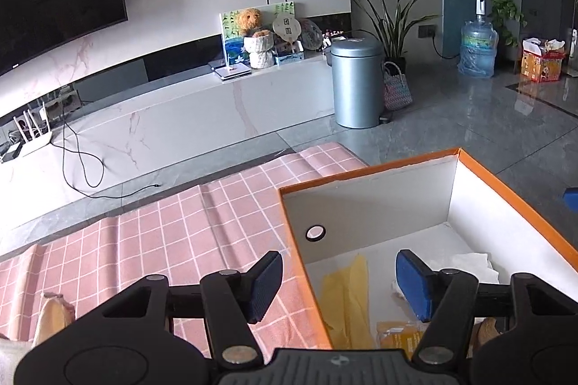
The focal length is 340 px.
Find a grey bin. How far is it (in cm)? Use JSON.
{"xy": [358, 86], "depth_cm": 146.4}
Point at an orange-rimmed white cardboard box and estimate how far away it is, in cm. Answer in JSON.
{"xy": [440, 205], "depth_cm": 40.6}
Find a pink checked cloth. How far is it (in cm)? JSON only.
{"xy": [224, 223], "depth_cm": 44.7}
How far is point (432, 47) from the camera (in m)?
2.188
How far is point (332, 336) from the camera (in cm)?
29.3
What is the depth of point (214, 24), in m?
1.419
